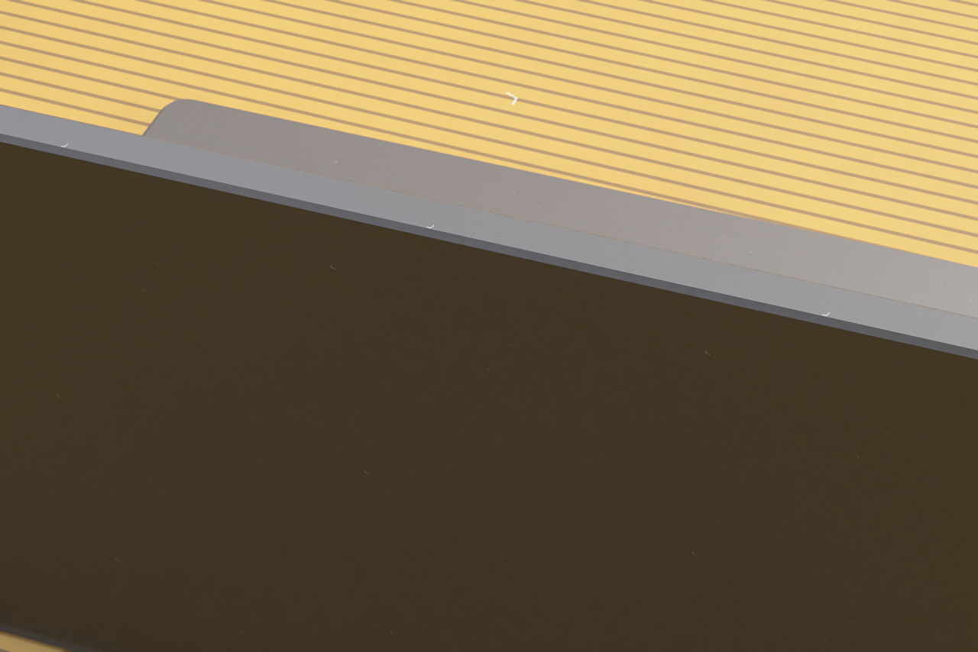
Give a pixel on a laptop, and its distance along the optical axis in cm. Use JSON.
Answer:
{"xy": [461, 408], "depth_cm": 40.6}

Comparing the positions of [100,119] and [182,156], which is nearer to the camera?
[182,156]

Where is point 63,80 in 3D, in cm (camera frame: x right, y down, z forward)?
(-14.3, -8.3, 74.4)

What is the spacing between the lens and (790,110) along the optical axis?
2.438ft

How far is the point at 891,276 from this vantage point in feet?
2.162

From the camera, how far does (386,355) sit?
399mm

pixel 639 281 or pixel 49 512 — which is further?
pixel 49 512

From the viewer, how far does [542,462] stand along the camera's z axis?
0.412 m

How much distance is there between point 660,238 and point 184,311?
28.3 cm

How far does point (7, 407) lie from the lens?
1.512 feet

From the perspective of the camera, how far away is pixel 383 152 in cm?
69.8

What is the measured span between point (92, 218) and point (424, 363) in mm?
65

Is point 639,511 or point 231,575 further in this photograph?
point 231,575

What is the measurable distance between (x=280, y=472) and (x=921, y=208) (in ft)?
1.054

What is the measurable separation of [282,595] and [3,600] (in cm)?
8.9

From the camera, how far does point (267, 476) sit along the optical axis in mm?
450

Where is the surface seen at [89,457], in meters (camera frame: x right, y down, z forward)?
(-0.085, 0.028, 0.468)

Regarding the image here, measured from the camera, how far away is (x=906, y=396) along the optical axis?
1.184 ft
